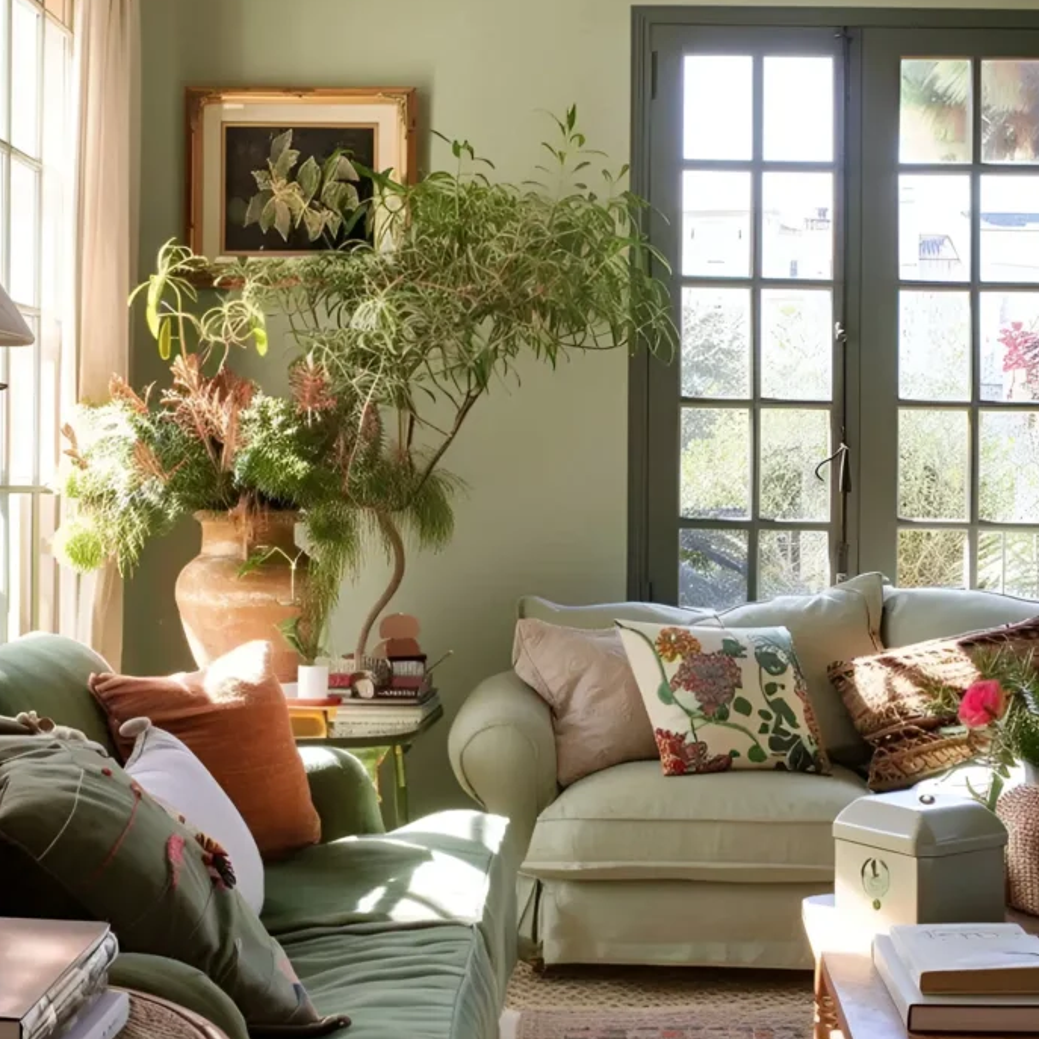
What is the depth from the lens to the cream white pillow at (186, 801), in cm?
221.7
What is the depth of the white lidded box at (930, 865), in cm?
216.6
